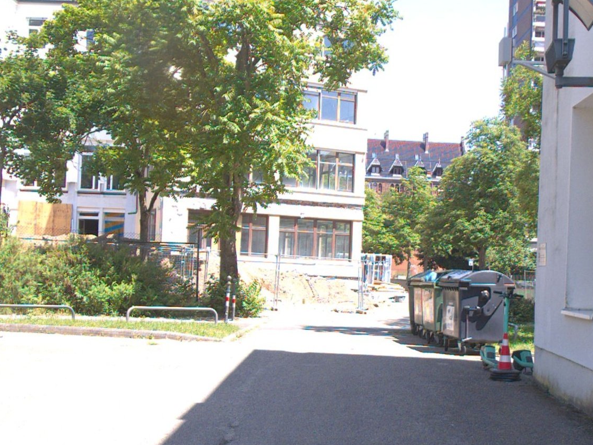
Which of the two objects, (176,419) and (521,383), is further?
(521,383)

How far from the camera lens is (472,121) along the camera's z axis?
6635 centimetres

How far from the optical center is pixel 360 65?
24.8 m

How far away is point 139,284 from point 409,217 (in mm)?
54002

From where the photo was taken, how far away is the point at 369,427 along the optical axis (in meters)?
7.69

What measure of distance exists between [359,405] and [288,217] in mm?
44288

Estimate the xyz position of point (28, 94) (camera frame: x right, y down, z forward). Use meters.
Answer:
(-7.04, -3.19, 22.62)

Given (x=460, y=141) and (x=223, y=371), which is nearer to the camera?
(x=223, y=371)

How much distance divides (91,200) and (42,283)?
34302mm

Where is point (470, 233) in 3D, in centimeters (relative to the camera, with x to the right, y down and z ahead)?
(1259, 78, 6137)

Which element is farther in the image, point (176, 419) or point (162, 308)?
point (162, 308)

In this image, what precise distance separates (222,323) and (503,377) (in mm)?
8483

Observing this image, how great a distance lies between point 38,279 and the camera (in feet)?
70.5

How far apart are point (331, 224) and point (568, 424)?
46.2 metres

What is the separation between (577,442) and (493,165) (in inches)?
2241

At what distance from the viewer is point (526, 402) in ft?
30.9

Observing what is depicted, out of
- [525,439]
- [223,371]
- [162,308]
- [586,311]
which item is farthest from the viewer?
[162,308]

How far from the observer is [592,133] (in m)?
9.80

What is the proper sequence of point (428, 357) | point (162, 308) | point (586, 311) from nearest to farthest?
point (586, 311) → point (428, 357) → point (162, 308)

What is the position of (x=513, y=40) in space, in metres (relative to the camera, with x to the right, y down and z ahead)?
(2.69, -2.14, 10.55)

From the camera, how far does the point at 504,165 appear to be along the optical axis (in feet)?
205

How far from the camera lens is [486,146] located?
65.2 m

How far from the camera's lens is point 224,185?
2213cm
